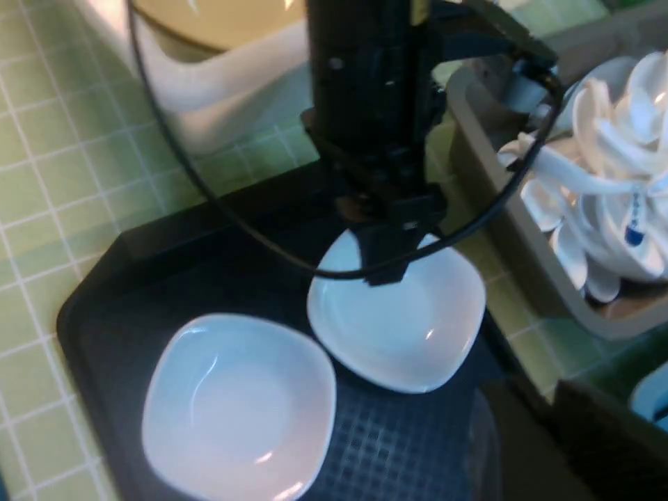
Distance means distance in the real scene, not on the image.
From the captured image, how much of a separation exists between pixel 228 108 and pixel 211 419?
0.227m

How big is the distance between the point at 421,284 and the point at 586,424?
0.418 metres

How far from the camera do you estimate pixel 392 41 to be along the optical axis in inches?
11.66

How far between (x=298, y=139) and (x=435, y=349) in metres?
0.213

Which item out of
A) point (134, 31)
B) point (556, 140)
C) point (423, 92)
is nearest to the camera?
point (423, 92)

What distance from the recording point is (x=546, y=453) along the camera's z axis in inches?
3.41

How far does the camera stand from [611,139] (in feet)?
1.509

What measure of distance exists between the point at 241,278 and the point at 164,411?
11.8 cm

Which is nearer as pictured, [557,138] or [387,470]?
[387,470]

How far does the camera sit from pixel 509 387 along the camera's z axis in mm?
106

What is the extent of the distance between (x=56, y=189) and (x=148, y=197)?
2.81 inches

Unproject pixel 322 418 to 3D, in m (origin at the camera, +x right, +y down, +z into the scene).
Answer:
(-0.008, 0.119, 0.445)

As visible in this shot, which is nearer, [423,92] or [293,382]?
[423,92]

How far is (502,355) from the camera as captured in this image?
1.650ft

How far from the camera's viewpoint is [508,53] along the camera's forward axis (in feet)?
1.060

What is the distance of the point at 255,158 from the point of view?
1.755 feet

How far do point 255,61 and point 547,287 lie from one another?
27.1cm

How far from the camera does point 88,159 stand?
1.665ft

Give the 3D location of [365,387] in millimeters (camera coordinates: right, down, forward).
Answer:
(24, 104, 482)

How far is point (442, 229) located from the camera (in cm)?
54.7

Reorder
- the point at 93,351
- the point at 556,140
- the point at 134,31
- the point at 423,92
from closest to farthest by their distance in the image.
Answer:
the point at 423,92 < the point at 134,31 < the point at 93,351 < the point at 556,140

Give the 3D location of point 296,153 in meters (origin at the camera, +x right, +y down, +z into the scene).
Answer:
(-0.033, -0.084, 0.543)
